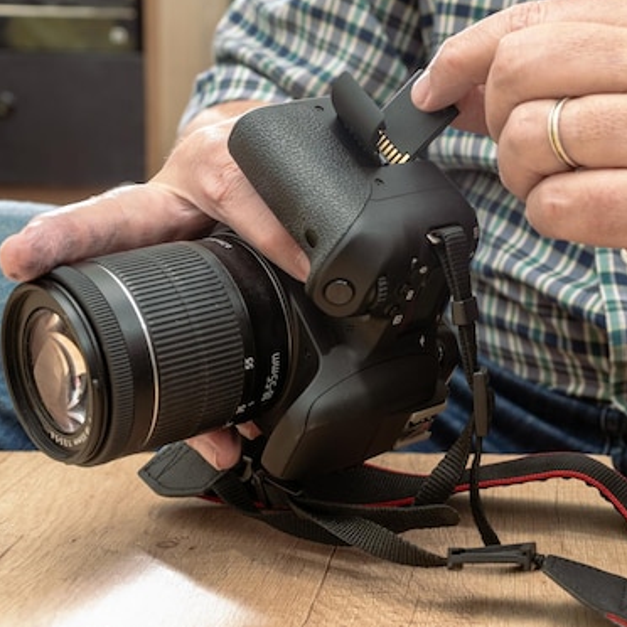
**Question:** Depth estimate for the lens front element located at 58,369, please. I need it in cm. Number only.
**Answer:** 67.1

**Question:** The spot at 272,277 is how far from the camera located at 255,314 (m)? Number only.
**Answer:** 0.019

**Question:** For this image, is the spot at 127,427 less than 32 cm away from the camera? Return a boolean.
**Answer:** False

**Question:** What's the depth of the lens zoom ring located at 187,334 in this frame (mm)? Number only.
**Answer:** 657

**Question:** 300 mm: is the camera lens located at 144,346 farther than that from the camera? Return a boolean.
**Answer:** True

